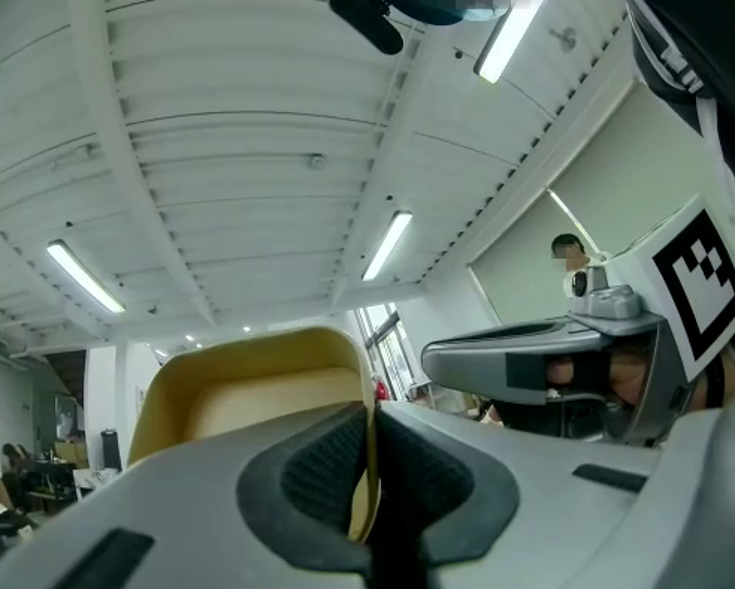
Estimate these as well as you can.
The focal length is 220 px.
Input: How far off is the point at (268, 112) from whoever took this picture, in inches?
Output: Roughly 52.3 inches.
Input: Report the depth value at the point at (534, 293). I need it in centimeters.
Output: Roughly 311.3 centimeters.
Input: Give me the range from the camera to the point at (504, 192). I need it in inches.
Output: The depth is 115.7 inches.
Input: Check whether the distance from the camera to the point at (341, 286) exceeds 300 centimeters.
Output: yes
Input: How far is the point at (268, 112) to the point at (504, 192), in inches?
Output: 127.9 inches or so.
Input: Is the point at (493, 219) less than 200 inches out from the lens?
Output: yes
